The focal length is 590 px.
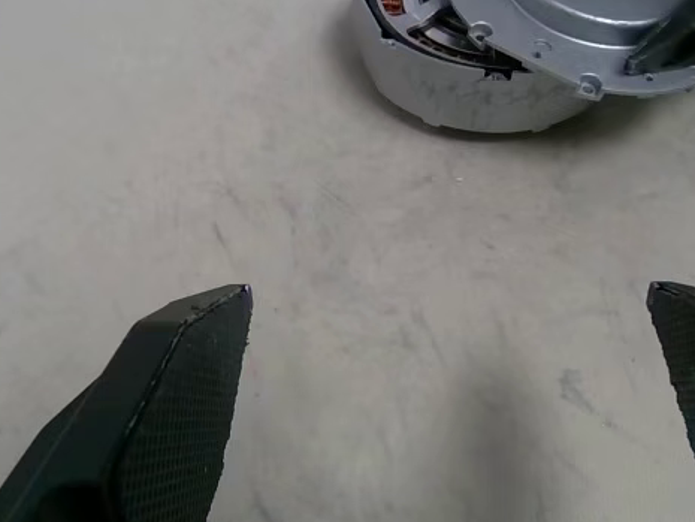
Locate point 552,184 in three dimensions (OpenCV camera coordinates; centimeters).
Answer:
(4.9, -1.8, 13.9)

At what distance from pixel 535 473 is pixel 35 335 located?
101 mm

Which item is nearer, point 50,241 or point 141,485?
point 141,485

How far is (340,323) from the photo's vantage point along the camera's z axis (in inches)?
4.84

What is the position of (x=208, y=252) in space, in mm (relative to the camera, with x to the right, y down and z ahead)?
(-31, -2, 134)

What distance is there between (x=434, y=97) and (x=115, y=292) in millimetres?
85

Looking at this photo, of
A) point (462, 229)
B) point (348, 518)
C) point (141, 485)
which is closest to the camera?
point (141, 485)

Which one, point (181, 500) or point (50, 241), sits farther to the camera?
point (50, 241)

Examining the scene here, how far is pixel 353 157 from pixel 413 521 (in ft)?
0.281

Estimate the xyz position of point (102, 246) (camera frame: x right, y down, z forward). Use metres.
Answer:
(-0.055, -0.003, 0.136)

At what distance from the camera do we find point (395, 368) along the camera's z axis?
11.6 centimetres

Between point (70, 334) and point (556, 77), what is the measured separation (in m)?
0.115

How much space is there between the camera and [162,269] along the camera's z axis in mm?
132

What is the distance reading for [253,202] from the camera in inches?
5.56

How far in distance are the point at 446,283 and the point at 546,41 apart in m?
0.058

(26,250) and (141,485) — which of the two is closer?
(141,485)

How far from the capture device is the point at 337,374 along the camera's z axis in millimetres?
116

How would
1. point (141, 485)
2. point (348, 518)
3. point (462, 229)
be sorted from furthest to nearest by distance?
point (462, 229)
point (348, 518)
point (141, 485)

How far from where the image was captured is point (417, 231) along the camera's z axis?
0.444 feet

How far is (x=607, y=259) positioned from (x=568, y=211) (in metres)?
0.015

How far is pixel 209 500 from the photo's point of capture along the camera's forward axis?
0.256 feet

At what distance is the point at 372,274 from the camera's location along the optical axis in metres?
0.130

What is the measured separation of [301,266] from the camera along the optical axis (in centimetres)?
13.1
